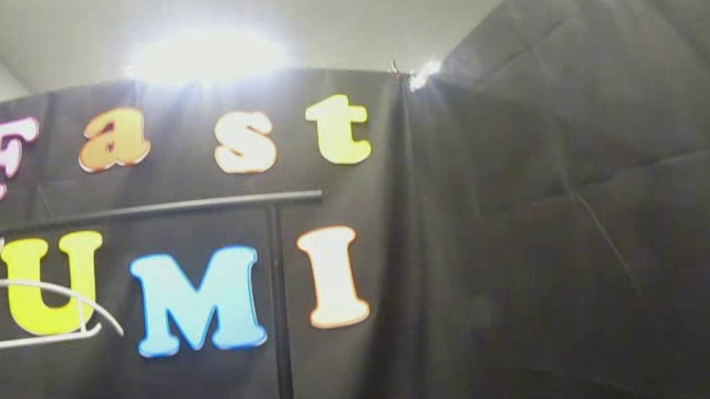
Q: I want the one farther from the camera, the spot at pixel 136,237 or the spot at pixel 108,22.
A: The spot at pixel 108,22
Q: Find the real distance, not the image one, between the spot at pixel 279,118 and the spot at pixel 417,349. Report lengths in centimeters. Round it.
A: Approx. 87cm
Q: Report the depth difference of the spot at pixel 152,134 with respect to the spot at pixel 369,386. Report lengths in centimeters. Round it.
A: Approx. 15cm
Q: At what distance from the camera does the spot at pixel 417,349 appear? Report lengths in centimeters. Round it.
A: Approx. 101cm
Q: What's the straight distance from the spot at pixel 108,22 over to the spot at pixel 369,386? Report lengths in centimeters. Round it.
A: Approx. 291cm
